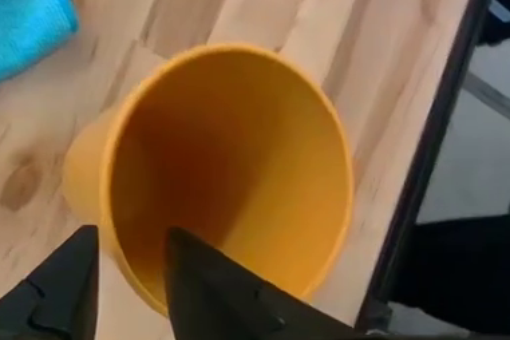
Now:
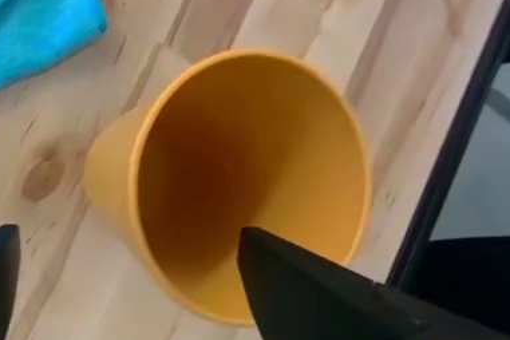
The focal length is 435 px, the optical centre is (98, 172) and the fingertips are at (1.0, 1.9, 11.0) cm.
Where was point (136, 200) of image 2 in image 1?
[109, 205]
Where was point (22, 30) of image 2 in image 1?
out of view
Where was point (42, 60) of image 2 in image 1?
[12, 64]
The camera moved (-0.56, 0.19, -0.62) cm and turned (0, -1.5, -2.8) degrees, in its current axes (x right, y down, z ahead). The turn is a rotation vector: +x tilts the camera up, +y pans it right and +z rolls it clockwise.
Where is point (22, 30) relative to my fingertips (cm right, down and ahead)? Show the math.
Match in image 1: out of view, so can't triangulate
Estimated depth ≈ 22.3 cm
Right of the camera = (x − centre x) × depth ÷ focal length = (22 − 98) × 22.3 ÷ 435 = -3.9 cm
Down from the camera = (y − centre y) × depth ÷ focal length = (30 − 172) × 22.3 ÷ 435 = -7.3 cm
Offset = (right, down, depth) − fingertips = (-3.9, -7.3, 22.3) − (1.0, 1.9, 11.0) = (-4.9, -9.2, 11.3) cm
Between the fingers? no
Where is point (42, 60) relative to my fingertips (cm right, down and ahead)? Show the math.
Match in image 1: (12, 64)
Lens distortion: small
Without the rotation = (12, 64) rotated by (0, 1.5, 2.8) degrees = (29, 61)
Disparity in x = 29 − 42 = -13 px
Pixels from centre = 29 − 98 = -69 px
Depth = (focal length × move right − pixels from centre × move ahead) ÷ disparity = (435 × (-0.56) − (-69) × (-0.62)) ÷ (-13) = (-243.6 − 42.78) ÷ (-13) = -286.38 ÷ (-13) = 22.0 cm
Right of the camera = (x − centre x) × depth ÷ focal length = (42 − 98) × 22.0 ÷ 435 = -2.8 cm
Down from the camera = (y − centre y) × depth ÷ focal length = (60 − 172) × 22.0 ÷ 435 = -5.7 cm
Offset = (right, down, depth) − fingertips = (-2.8, -5.7, 22.0) − (1.0, 1.9, 11.0) = (-3.8, -7.6, 11.0) cm
Between the fingers? no
